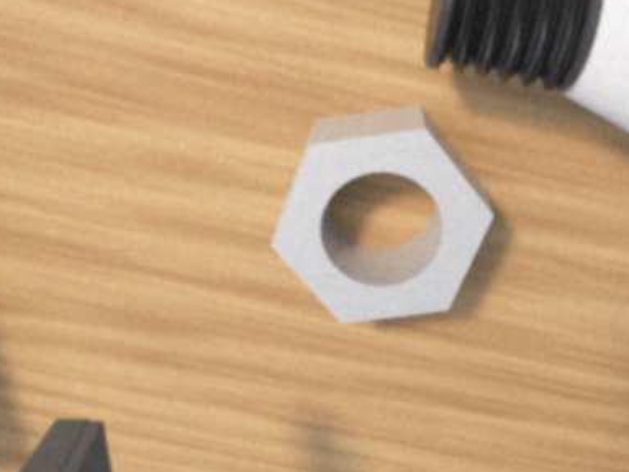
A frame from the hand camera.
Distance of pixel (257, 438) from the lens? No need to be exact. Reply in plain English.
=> By my estimate, pixel (257, 438) is 213 mm from the camera.
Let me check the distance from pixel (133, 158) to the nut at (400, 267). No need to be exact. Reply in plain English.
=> The real-world distance between pixel (133, 158) and the nut at (400, 267) is approximately 62 mm.
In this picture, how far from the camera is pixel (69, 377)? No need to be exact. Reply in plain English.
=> Looking through the camera, pixel (69, 377) is about 210 mm away.
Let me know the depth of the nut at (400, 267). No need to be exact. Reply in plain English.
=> Looking through the camera, the nut at (400, 267) is about 180 mm away.
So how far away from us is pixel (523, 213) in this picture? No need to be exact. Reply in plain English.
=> The distance from the camera to pixel (523, 213) comes out to 187 mm.
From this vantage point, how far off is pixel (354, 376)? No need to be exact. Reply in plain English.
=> The camera is separated from pixel (354, 376) by 205 mm.
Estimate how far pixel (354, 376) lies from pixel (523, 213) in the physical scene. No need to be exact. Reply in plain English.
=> Measured point to point, pixel (523, 213) and pixel (354, 376) are 56 mm apart.
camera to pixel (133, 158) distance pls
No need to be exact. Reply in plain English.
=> Seen from the camera, pixel (133, 158) lies at a depth of 188 mm.
